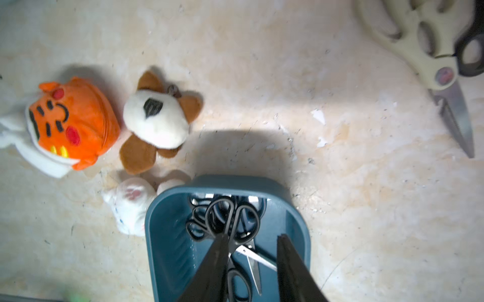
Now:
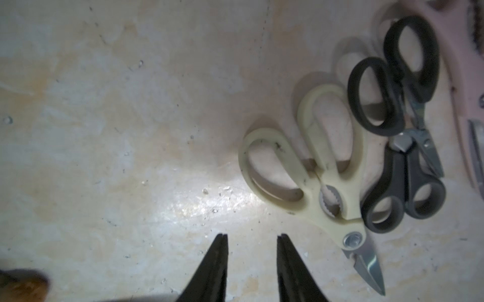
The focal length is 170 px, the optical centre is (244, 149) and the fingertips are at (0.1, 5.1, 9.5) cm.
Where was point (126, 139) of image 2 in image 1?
out of view
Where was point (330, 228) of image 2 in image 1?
[423, 61]
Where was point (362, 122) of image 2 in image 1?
out of view
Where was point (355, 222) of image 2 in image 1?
[448, 57]
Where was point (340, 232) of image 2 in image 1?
[432, 66]
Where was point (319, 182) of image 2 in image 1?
[418, 15]
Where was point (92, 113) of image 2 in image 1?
out of view
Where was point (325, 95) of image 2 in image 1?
out of view
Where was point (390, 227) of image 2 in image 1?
[479, 70]
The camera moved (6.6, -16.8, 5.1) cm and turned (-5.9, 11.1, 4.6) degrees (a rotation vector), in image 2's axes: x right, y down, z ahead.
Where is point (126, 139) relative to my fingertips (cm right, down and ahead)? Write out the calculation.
Same point in image 1: out of view, so can't triangulate
Estimated depth ≈ 11.0 cm
Right of the camera = (x − centre x) × depth ÷ focal length = (126 − 244) × 11.0 ÷ 170 = -7.6 cm
Down from the camera = (y − centre y) × depth ÷ focal length = (139 − 149) × 11.0 ÷ 170 = -0.6 cm
Offset = (right, down, depth) − fingertips = (-7.6, -0.6, 11.0) − (0.1, 5.1, 9.5) = (-7.7, -5.7, 1.5) cm
Between the fingers? no
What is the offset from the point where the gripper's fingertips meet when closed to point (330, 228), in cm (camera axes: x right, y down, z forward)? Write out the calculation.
Same point in image 1: (423, 61)
Lens distortion: small
With the camera's turn undone = (423, 61) rotated by (5.9, -11.1, -4.6) degrees = (365, 42)
Shift in y = 42 − 228 = -186 px
Pixels from centre = 42 − 149 = -107 px
Depth = (focal length × move down − pixels from centre × move ahead) ÷ shift = (170 × (-16.8) − (-107) × 5.1) ÷ (-186) = (-2856 − (-545.7)) ÷ (-186) = -2310.3 ÷ (-186) = 12.4 cm
Right of the camera ≈ 6.3 cm
Down from the camera ≈ 5.4 cm
Offset = (right, down, depth) − fingertips = (6.3, 5.4, 12.4) − (0.1, 5.1, 9.5) = (6.2, 0.3, 2.9) cm
Between the fingers? no
